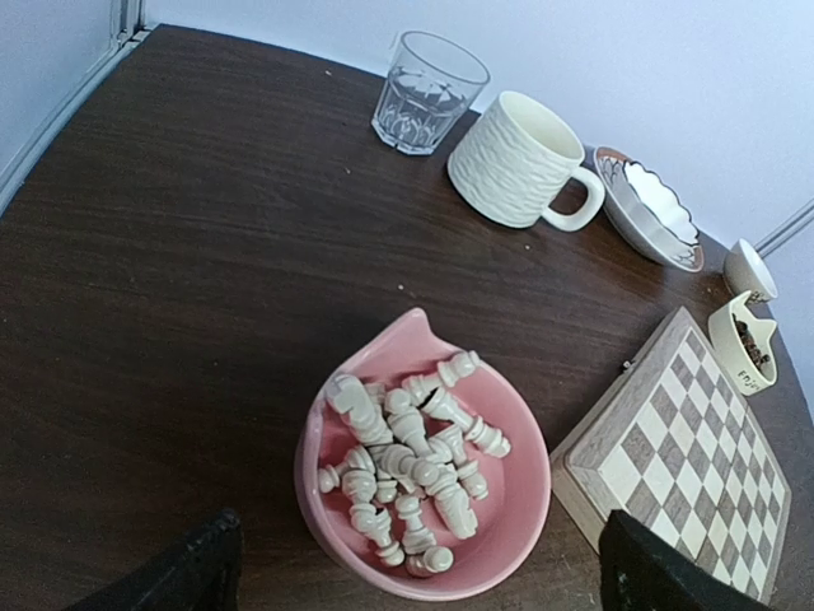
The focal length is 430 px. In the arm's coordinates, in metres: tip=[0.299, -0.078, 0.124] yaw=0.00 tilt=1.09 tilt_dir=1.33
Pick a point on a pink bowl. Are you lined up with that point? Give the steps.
Pink bowl: at (405, 349)
Going straight down, the gripper lands at: (343, 553)
Gap right in the image: about 0.025 m
Gap up in the image: about 0.102 m
Image right, in the arm's axes = (cos(yaw), sin(yaw)) = (cos(0.00), sin(0.00)) = (1.000, 0.000)
Image up, in the arm's axes = (-sin(yaw), cos(yaw)) = (0.000, 1.000)
Move = gap right * image right + gap up * image up = 0.025 * (1.000, 0.000) + 0.102 * (0.000, 1.000) = (0.025, 0.102) m
Goal = tip + move = (0.299, -0.078) + (0.025, 0.102) = (0.324, 0.024) m
Length of the move = sqrt(0.025^2 + 0.102^2) = 0.105 m
Lined up (within 0.02 m)? 0.105 >= 0.02, so no
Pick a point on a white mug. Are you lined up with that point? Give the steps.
White mug: at (518, 155)
Going straight down, the gripper lands at: (343, 553)
Gap right in the image: about 0.098 m
Gap up in the image: about 0.272 m
Image right, in the arm's axes = (cos(yaw), sin(yaw)) = (cos(0.00), sin(0.00)) = (1.000, 0.000)
Image up, in the arm's axes = (-sin(yaw), cos(yaw)) = (0.000, 1.000)
Move = gap right * image right + gap up * image up = 0.098 * (1.000, 0.000) + 0.272 * (0.000, 1.000) = (0.098, 0.272) m
Goal = tip + move = (0.299, -0.078) + (0.098, 0.272) = (0.397, 0.194) m
Length of the move = sqrt(0.098^2 + 0.272^2) = 0.289 m
Lined up (within 0.02 m)? 0.289 >= 0.02, so no
